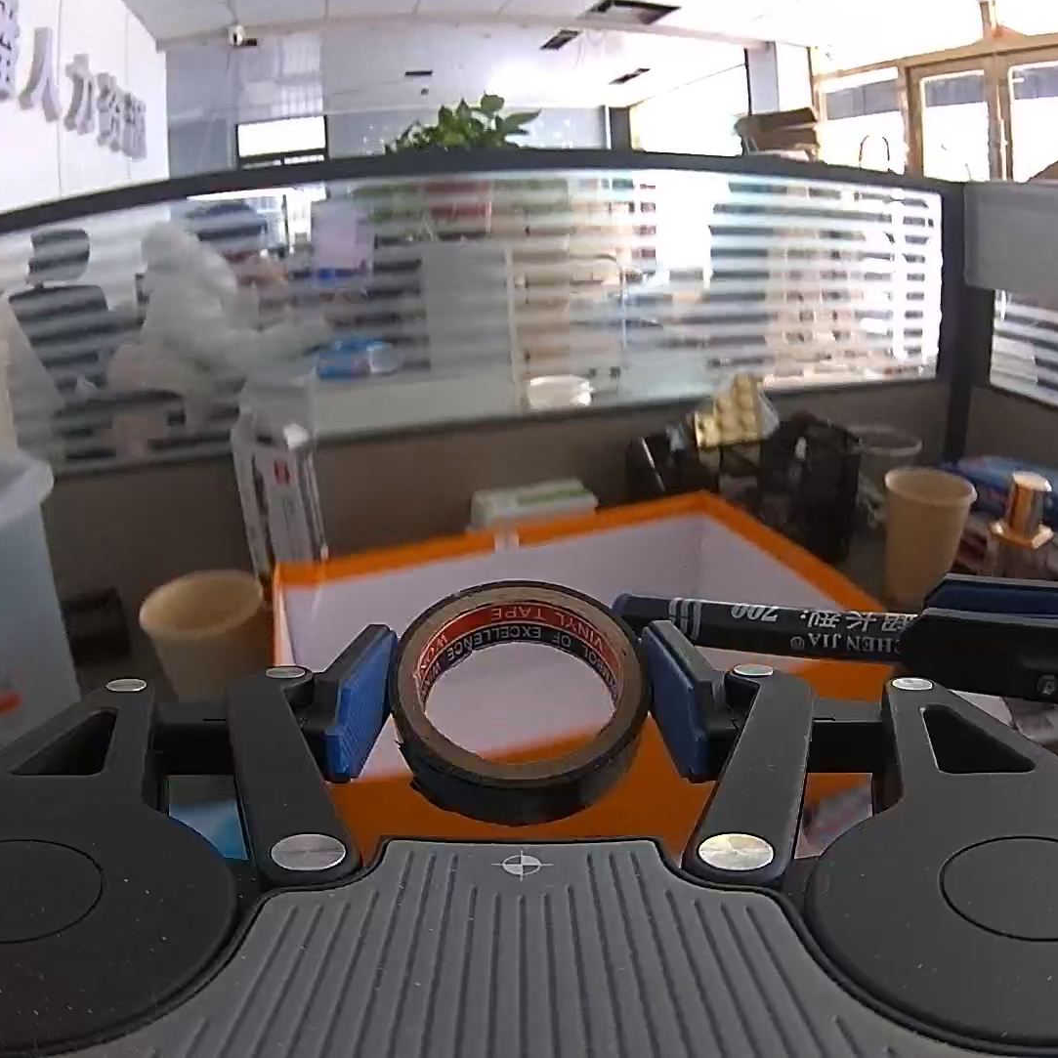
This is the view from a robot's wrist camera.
> More than 2 centimeters wide: is that true of the tape roll at (465, 782)?
Yes.
> Which of the orange-rimmed box at (607, 548) and the tape roll at (465, 782) is the camera farther from? Answer in a sentence.
Of the orange-rimmed box at (607, 548) and the tape roll at (465, 782), the one sitting further away is the orange-rimmed box.
